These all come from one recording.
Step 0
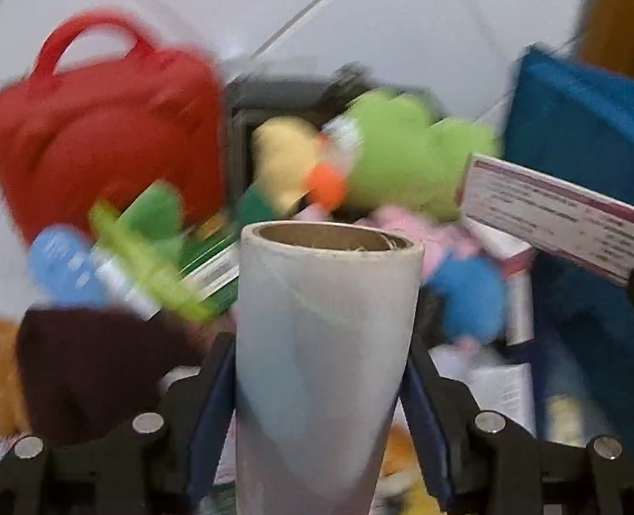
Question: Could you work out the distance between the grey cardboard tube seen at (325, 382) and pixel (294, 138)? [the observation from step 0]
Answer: It's about 36.0 centimetres.

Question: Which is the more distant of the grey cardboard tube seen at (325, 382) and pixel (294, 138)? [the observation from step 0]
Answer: My answer is pixel (294, 138).

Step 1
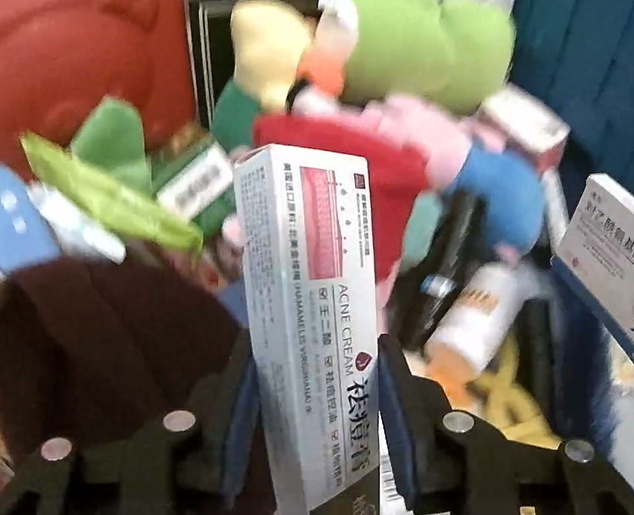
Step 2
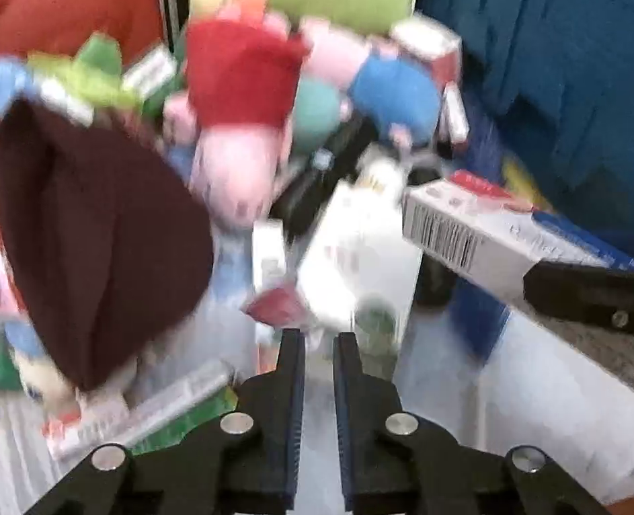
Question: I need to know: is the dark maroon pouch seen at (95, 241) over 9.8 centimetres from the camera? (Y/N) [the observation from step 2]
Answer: Y

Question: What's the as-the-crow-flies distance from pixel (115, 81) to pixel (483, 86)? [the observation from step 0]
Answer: It's about 70.0 centimetres.

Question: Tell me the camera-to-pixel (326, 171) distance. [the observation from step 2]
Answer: Estimated at 35.5 centimetres.

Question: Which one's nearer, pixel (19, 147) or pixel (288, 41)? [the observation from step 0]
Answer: Pixel (19, 147), I think.

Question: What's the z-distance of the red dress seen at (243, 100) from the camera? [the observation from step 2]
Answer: Close to 30.0 centimetres.

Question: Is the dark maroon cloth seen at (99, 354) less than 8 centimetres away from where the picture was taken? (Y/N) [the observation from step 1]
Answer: N

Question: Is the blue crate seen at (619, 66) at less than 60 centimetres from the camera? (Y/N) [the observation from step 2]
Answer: Y

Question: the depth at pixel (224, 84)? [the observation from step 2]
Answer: Maybe 29.2 centimetres.

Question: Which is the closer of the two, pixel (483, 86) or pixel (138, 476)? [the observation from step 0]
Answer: It's pixel (138, 476).

